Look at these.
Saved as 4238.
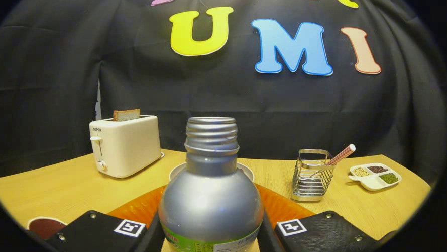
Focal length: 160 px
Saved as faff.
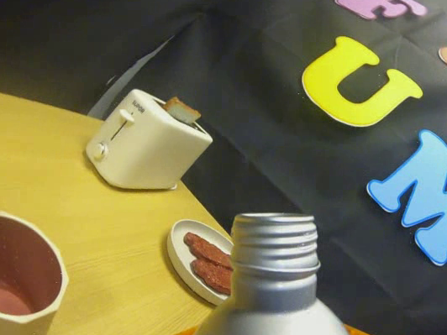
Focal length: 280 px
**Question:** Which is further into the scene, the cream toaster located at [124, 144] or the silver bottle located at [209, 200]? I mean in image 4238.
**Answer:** The cream toaster.

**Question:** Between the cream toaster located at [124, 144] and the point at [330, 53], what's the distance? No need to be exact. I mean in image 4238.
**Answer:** About 81 centimeters.

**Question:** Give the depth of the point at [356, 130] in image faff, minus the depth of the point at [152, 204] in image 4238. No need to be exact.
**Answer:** 57 centimeters.

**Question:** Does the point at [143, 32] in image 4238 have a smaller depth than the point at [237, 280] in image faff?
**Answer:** Nope.

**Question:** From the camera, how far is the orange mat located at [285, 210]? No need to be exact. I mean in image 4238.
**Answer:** About 9 centimeters.

